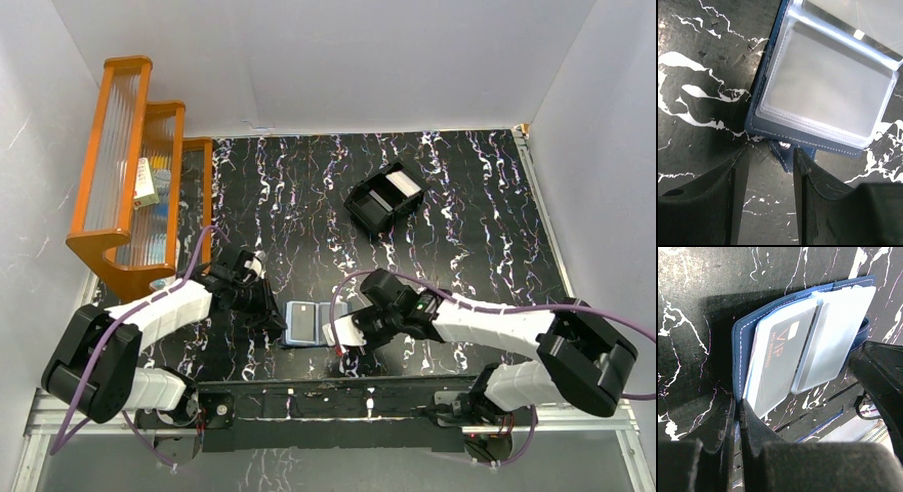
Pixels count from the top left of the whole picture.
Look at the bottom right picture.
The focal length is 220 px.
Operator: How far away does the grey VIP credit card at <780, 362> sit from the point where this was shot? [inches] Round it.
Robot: 6 inches
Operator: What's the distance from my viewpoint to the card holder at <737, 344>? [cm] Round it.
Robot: 11 centimetres
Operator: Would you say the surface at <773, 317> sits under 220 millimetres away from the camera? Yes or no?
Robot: Yes
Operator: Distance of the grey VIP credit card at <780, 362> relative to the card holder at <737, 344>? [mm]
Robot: 44 millimetres
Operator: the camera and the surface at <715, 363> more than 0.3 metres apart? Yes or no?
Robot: No
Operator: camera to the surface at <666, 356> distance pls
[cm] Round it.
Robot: 11 centimetres
